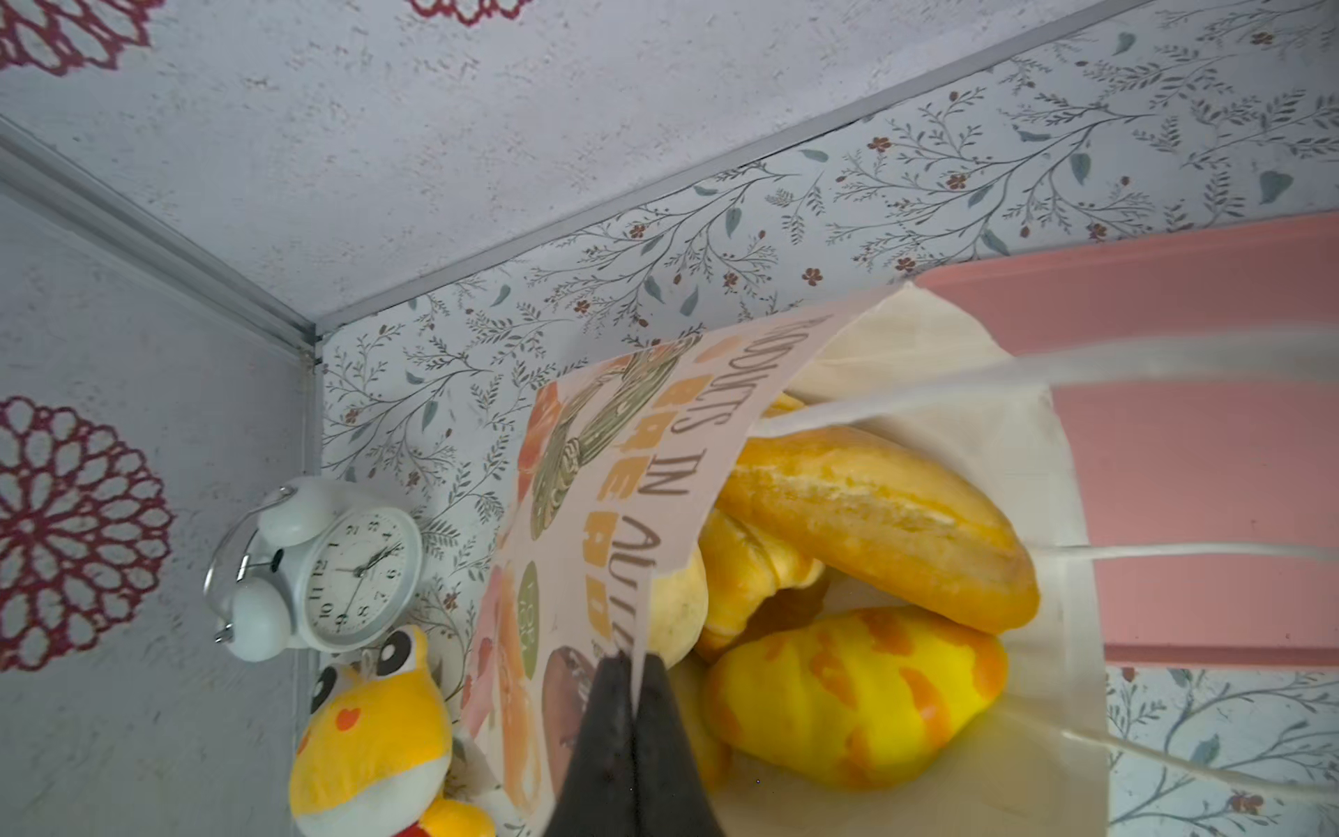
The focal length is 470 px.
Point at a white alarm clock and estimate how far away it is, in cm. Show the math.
Pixel: (332, 556)
Opposite edges: (304, 477), (321, 651)
Size in the image = sqrt((321 - 304)^2 + (651 - 477)^2) = 175 px
True size ≈ 11.2 cm
Depth = focal length * true size / size in the image = 470 * 11.2 / 175 = 30.1 cm
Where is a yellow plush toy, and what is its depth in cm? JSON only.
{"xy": [374, 751], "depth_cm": 29.1}
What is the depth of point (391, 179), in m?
0.446
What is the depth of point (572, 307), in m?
0.464
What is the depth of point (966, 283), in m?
0.374
